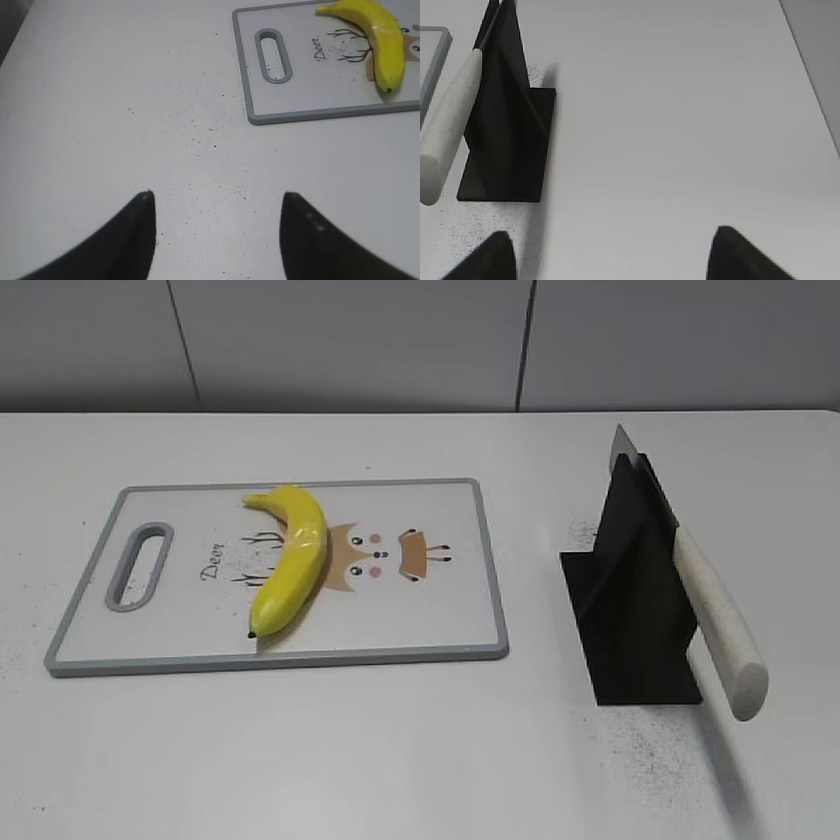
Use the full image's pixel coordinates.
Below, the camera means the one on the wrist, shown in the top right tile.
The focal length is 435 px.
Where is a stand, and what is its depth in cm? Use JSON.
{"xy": [510, 118], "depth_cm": 40.6}
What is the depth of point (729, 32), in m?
0.574
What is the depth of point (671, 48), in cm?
55.2
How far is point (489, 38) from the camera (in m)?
0.360
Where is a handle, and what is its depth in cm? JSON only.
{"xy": [444, 136], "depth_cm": 26.8}
